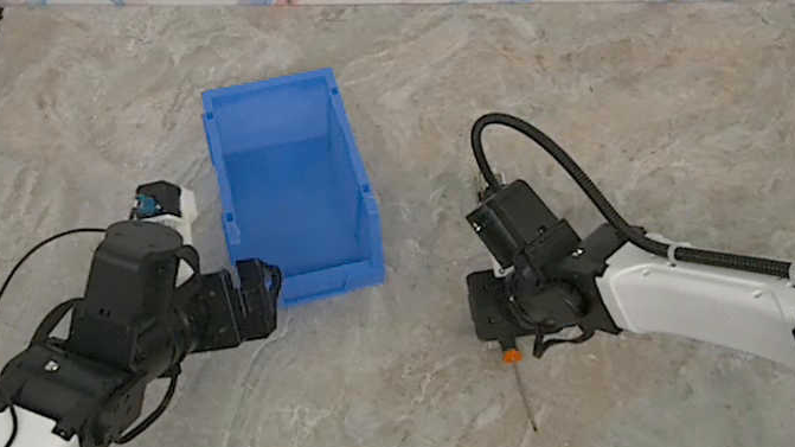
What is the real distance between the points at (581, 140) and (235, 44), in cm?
46.8
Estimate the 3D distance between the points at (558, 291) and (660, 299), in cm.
8.8
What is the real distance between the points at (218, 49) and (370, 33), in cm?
20.6
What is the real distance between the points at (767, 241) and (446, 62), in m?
0.441
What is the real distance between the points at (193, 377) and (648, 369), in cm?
46.8
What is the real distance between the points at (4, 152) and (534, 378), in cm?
67.7
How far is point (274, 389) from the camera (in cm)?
89.7
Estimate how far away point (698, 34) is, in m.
1.206
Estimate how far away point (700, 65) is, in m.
1.167
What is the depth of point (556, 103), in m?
1.130
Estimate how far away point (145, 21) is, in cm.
121.5
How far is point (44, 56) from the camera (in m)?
1.182
